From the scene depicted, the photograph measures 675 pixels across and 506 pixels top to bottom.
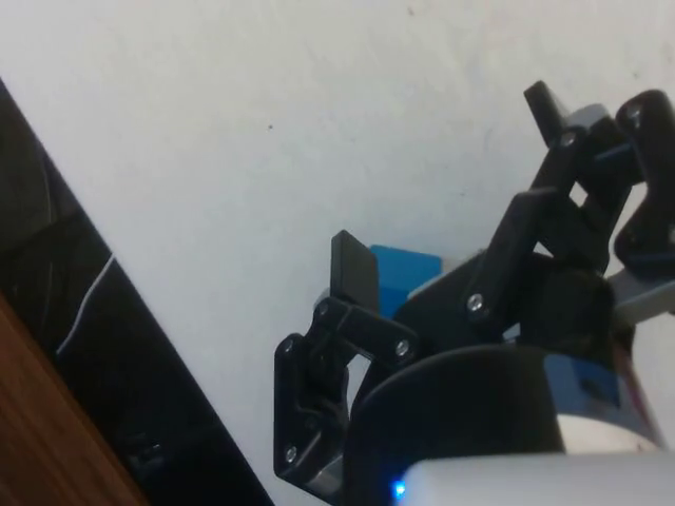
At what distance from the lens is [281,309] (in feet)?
1.571

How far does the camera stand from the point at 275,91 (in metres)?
0.401

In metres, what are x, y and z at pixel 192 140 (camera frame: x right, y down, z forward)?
(-0.100, -0.084, 0.437)

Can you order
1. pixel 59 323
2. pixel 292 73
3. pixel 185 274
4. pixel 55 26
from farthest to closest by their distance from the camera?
pixel 59 323 > pixel 185 274 > pixel 55 26 > pixel 292 73

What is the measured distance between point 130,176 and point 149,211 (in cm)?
2.8

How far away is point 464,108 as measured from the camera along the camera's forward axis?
36.9cm

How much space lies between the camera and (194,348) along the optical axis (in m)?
0.526

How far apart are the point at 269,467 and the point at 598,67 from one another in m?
0.410

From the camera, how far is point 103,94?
0.443m

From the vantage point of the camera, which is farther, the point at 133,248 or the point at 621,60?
the point at 133,248

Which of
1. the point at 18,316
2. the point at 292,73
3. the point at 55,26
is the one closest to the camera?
the point at 292,73

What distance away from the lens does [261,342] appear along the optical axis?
500 mm

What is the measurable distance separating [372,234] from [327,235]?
0.033 metres

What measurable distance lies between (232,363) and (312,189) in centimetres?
17.6

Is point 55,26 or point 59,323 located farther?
point 59,323

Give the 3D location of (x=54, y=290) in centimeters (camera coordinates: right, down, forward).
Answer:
(-51.6, 4.6, 116.9)

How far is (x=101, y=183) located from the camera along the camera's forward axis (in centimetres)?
47.9

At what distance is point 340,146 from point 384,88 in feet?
0.153

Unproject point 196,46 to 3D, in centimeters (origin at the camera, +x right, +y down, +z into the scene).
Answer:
(-9.0, -13.7, 40.5)

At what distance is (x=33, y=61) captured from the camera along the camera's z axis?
45.0 cm

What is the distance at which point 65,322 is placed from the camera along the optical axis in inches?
47.84

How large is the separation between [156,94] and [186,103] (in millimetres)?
22

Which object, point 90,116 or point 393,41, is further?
point 90,116
